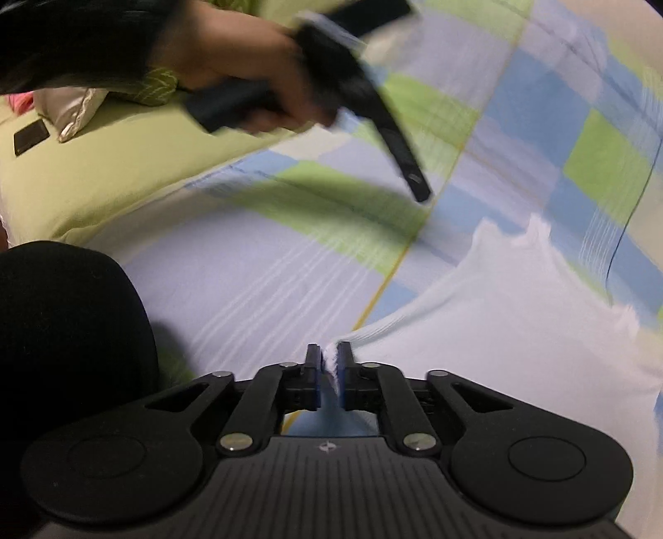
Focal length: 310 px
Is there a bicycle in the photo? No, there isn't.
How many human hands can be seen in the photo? One hand can be seen.
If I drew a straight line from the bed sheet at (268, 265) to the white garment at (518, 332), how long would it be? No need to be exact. 21cm
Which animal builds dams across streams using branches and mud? Beavers build dams from branches and mud.
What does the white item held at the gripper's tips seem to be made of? It seems to be made of soft fabric.
